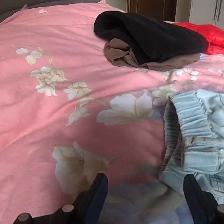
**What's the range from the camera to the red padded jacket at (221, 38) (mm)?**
412 mm

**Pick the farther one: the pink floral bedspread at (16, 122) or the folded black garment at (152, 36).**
the folded black garment

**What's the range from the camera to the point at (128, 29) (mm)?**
349 mm

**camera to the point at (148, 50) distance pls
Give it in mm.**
328 mm

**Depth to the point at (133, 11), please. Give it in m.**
2.902 m

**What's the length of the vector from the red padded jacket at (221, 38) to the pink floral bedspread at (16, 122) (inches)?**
23.5 in

